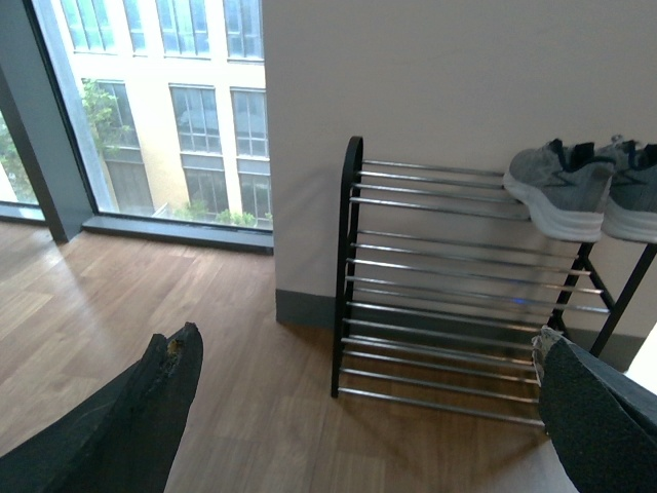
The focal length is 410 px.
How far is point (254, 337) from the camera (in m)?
1.049
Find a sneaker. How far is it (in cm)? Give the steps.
Pixel: (559, 182)
Edge pixels: (504, 177), (604, 196)
Size in the image = √((604 - 504)² + (196 - 177)²) = 102 px
Actual size ≈ 13.5 cm
Depth = focal length × actual size / size in the image = 410 × 13.5 / 102 = 54.3 cm
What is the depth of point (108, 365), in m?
0.980
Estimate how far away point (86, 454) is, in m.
0.063
